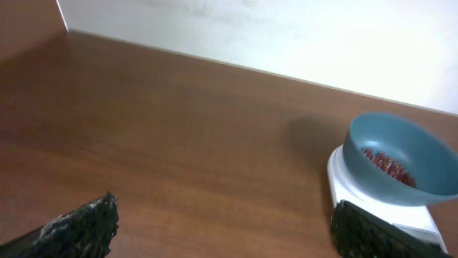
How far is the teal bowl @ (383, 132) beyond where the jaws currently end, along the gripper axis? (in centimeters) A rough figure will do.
30
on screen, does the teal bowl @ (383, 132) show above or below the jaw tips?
above
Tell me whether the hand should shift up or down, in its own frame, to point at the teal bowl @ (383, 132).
down
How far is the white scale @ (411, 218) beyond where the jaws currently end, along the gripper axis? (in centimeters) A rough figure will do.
19
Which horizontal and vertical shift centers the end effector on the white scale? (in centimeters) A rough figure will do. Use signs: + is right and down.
[28, 21]
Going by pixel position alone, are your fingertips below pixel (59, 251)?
no
